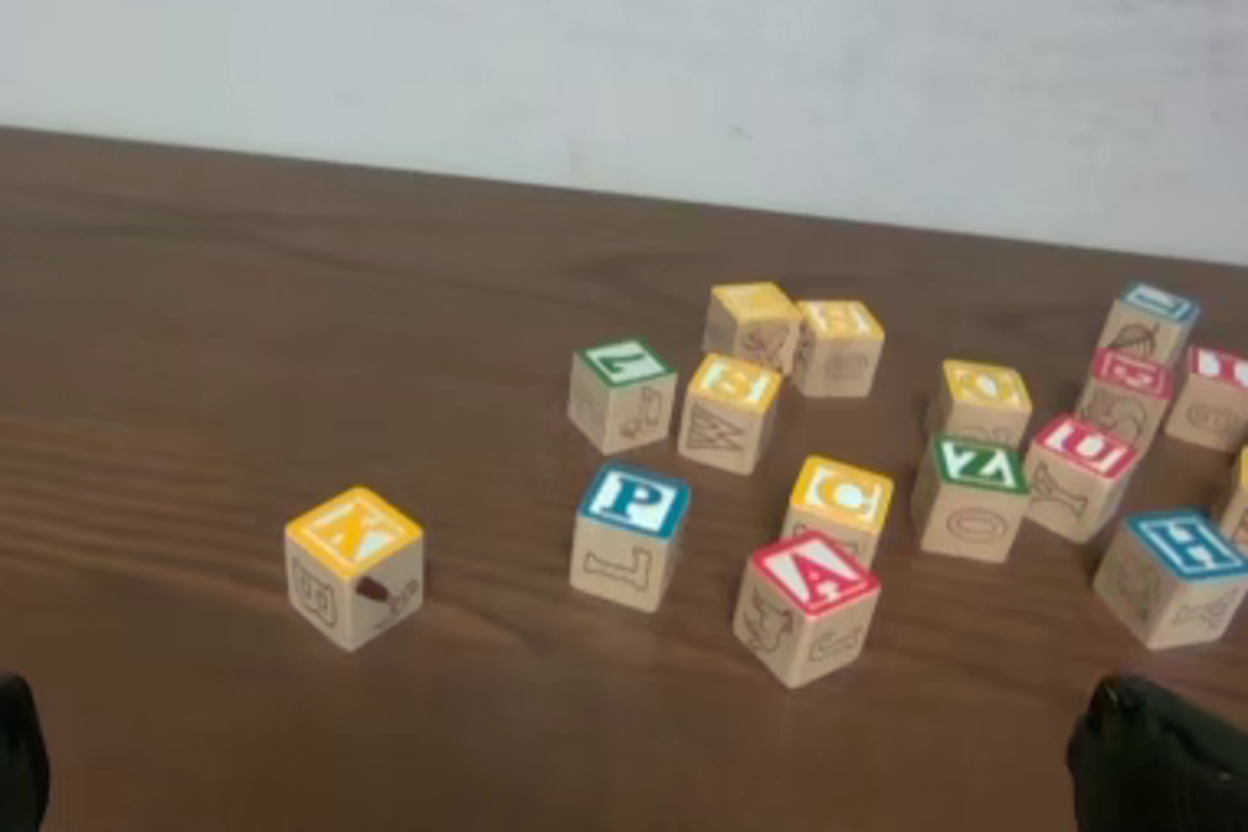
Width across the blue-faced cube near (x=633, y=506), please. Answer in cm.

3.1 centimeters.

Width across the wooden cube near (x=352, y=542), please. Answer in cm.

4.3 centimeters.

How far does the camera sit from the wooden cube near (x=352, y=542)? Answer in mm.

306 millimeters.

